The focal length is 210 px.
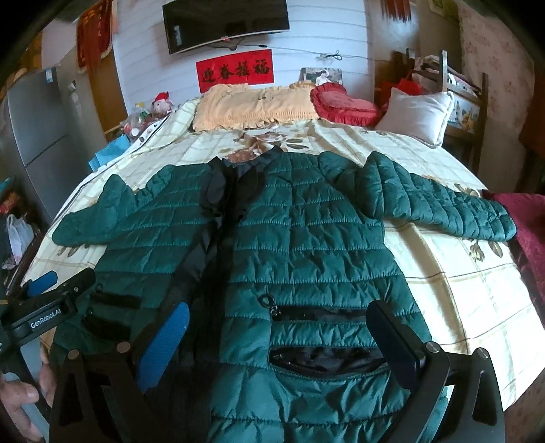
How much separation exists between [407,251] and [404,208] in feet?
0.202

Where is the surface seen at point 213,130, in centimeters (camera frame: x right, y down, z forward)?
(-30.6, -56.2, 92.4)

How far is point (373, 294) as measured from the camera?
19.3cm

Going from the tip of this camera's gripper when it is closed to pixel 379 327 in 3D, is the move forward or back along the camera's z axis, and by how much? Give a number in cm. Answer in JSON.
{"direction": "back", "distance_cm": 4.2}

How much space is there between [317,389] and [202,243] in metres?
0.208

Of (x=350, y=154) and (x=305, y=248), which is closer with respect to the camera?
(x=305, y=248)

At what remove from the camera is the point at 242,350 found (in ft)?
0.531

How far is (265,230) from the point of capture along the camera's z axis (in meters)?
0.271

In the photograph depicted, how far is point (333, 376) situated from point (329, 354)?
0.021m

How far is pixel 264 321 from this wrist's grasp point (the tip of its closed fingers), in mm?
66

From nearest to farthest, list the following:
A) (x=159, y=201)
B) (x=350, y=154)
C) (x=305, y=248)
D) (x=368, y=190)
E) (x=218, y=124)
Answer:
(x=305, y=248) < (x=368, y=190) < (x=159, y=201) < (x=350, y=154) < (x=218, y=124)

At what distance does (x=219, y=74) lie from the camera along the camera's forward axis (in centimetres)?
98.5

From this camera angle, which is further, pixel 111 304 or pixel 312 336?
pixel 111 304

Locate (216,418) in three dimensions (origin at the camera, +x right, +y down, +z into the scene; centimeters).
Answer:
(-4.5, 13.8, 11.6)

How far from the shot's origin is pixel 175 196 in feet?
1.172

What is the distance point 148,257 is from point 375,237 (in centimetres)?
30.4

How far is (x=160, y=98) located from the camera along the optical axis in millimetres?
1007

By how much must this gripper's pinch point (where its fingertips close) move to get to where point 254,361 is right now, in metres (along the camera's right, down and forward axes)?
(-0.017, 0.063, 0.026)

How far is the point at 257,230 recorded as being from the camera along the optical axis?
0.894 feet

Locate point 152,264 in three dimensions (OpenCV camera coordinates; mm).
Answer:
(-158, 30, 239)

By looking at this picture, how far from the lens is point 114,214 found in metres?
0.327

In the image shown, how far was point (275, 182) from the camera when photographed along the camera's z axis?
366 mm

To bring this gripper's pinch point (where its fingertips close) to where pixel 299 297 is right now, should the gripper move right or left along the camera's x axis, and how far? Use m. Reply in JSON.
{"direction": "right", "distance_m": 0.023}

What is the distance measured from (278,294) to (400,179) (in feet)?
0.919

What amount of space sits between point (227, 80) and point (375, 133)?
997 millimetres

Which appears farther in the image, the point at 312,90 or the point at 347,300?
the point at 312,90

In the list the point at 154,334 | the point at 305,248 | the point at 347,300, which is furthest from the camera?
the point at 305,248
